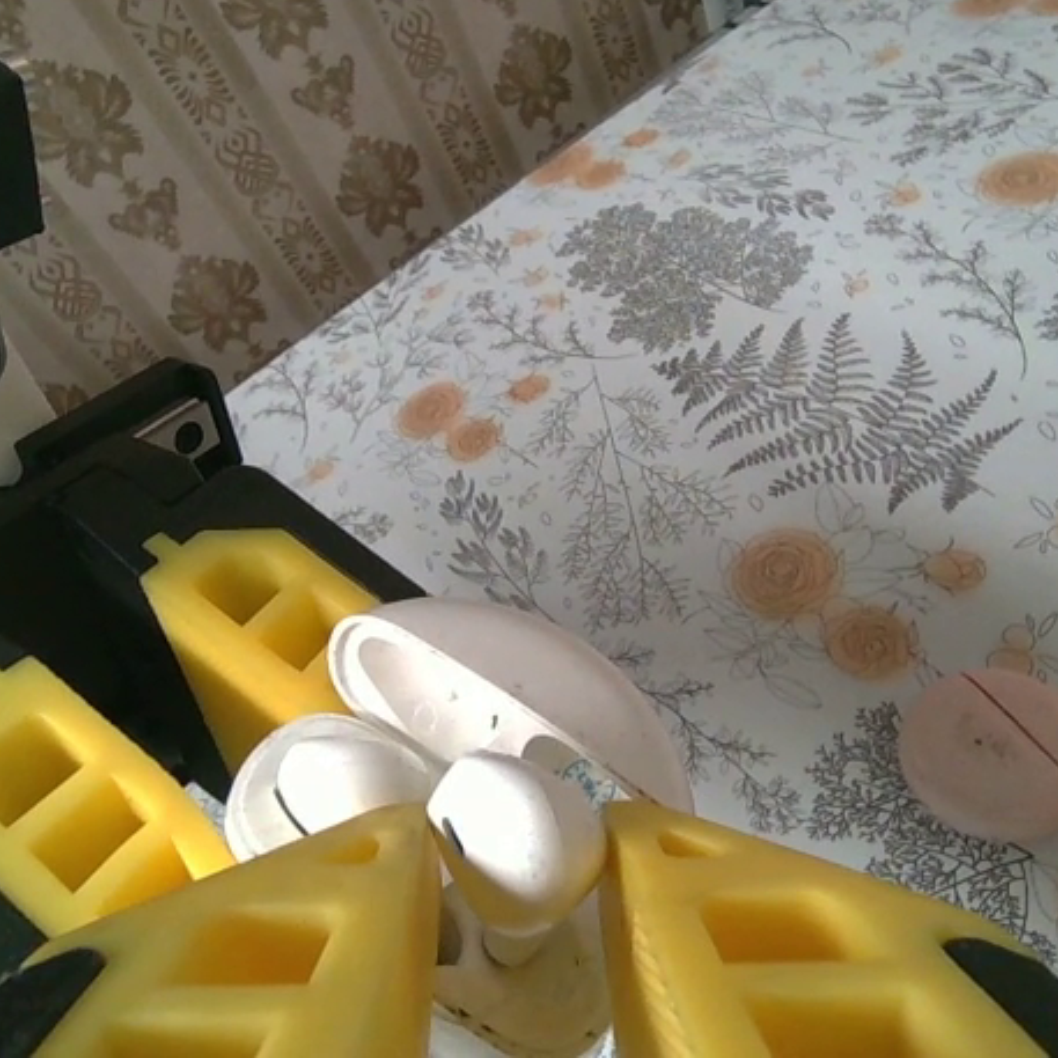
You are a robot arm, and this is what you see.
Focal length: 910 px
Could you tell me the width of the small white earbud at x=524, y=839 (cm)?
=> Somewhere near 1.4 cm.
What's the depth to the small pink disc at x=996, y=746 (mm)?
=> It's about 247 mm away.
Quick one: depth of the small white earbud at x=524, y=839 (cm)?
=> Roughly 7.7 cm from the viewpoint.
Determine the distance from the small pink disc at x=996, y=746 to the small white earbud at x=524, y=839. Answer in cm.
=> Best guess: 22.0 cm.
